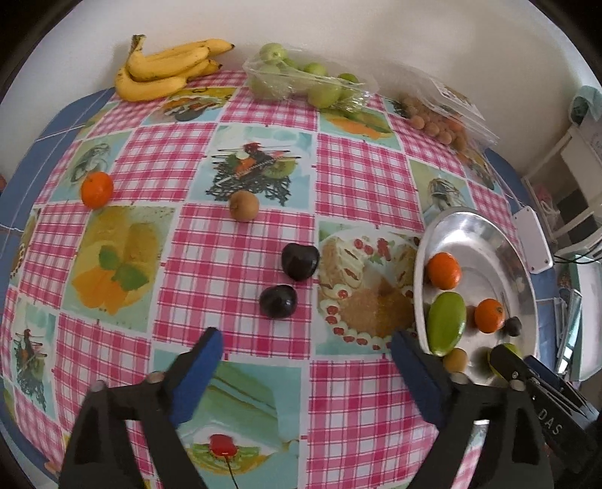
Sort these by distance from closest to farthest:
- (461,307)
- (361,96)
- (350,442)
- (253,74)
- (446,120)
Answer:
1. (350,442)
2. (461,307)
3. (253,74)
4. (361,96)
5. (446,120)

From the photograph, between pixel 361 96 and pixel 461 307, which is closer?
pixel 461 307

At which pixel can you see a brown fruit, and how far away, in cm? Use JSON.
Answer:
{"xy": [244, 205], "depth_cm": 16.8}

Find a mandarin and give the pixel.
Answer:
(97, 190)

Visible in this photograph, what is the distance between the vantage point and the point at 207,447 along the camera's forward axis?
4.59 inches

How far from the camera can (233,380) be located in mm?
142

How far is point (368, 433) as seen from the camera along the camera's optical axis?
0.460 feet

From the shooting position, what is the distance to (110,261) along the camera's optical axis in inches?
5.98

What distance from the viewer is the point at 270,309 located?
151 mm

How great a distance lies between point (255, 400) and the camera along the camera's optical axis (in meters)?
0.14

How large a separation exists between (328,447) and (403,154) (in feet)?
1.09

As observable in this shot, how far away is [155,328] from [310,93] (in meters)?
0.31

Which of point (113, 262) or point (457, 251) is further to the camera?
point (457, 251)

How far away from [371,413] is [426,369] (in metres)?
0.11

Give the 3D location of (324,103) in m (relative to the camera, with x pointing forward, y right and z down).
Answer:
(0.255, 0.026, -0.217)

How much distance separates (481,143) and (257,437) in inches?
19.88

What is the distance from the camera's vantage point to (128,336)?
0.14m

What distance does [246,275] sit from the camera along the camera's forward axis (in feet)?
0.57

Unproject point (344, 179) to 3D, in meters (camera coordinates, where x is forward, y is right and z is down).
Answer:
(0.225, 0.041, -0.087)
